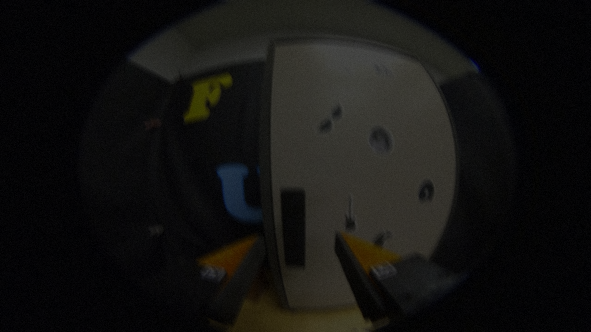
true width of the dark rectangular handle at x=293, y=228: 3.3 centimeters
